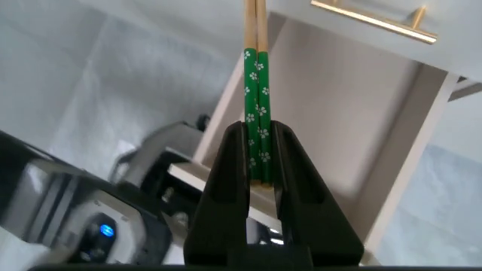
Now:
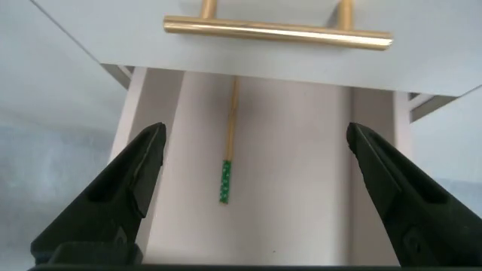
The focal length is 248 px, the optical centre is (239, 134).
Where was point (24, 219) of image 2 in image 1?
[134, 97]
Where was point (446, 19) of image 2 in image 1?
out of view
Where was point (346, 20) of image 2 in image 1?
[416, 21]
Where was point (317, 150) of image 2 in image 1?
[370, 102]
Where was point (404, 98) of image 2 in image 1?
[453, 80]
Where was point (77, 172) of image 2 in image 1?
[173, 73]
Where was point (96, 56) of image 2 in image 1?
out of view
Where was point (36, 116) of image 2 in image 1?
[162, 22]
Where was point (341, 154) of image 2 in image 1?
[388, 111]
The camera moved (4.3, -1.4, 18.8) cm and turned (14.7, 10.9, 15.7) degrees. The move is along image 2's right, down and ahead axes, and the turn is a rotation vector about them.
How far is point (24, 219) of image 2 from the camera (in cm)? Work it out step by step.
In image 1: (134, 97)
Lens distortion: small
Corrected for the turn = (134, 97) rotated by (-14.7, -10.9, -15.7) degrees = (74, 200)
Parallax in x = 74 − 24 = 50 px
Pixels from centre = 74 − 239 = -165 px
Depth = (focal length × move right − pixels from centre × move ahead) ÷ parallax = (248 × 4.3 − (-165) × 18.8) ÷ 50 = (1066.4 − (-3102)) ÷ 50 = 4168.4 ÷ 50 = 83.4 cm
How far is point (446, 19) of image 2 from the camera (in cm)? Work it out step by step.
In image 1: out of view, so can't triangulate
Depth by eye ≈ 20.0 cm
